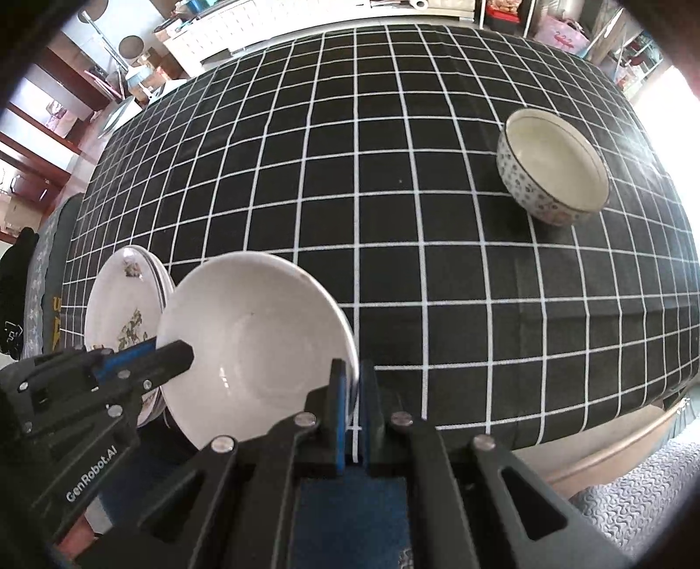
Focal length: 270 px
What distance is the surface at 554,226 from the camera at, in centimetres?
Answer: 18.5 cm
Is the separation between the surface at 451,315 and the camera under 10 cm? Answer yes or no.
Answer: no
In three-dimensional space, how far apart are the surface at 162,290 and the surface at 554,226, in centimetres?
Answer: 34.7 cm
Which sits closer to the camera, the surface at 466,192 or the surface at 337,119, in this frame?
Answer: the surface at 466,192
